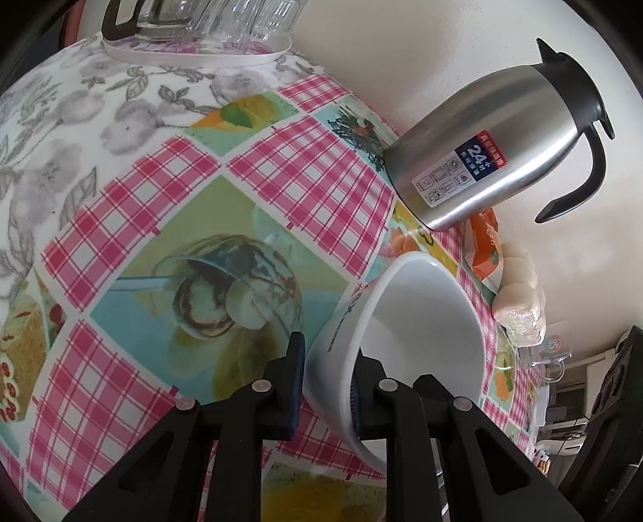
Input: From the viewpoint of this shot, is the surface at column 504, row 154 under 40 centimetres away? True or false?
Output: true
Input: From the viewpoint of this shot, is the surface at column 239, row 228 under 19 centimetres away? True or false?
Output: true
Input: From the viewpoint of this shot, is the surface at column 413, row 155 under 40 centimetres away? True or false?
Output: true
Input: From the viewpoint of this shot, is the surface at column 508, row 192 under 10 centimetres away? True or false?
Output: false
